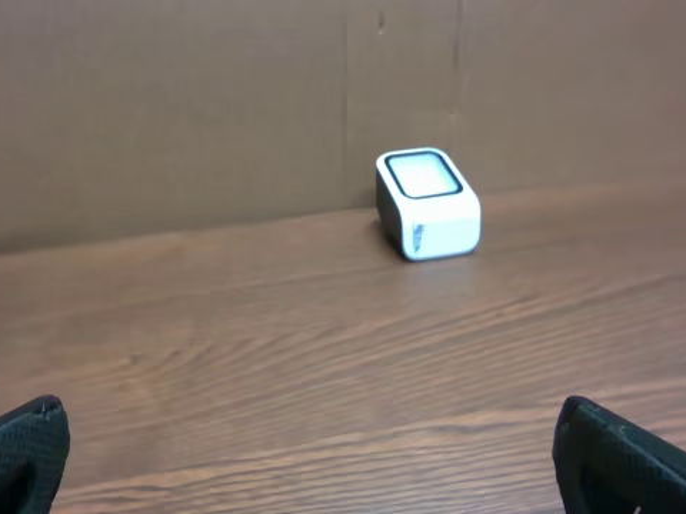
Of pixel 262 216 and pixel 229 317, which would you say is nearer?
pixel 229 317

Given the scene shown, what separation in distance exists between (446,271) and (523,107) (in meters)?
0.303

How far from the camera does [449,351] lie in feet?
1.262

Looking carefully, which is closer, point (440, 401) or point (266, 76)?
point (440, 401)

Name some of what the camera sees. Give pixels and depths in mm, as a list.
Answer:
- scanner (429, 203): 505 mm
- brown cardboard wall (132, 100): 540 mm

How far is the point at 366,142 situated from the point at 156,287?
0.329 metres

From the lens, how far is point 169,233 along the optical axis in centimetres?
60.4

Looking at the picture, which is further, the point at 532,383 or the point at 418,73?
the point at 418,73

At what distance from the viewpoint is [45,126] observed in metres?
0.531

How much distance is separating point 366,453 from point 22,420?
25.1 cm

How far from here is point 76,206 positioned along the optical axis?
58.0cm

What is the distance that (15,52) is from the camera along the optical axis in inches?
19.32

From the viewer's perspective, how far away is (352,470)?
0.940 ft

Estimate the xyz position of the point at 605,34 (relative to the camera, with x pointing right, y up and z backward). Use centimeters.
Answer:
(34.1, 29.0, -63.2)

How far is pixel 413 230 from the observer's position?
50.1 centimetres

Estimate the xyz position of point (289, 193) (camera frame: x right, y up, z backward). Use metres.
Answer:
(-0.074, 0.087, -0.634)

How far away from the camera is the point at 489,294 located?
456mm
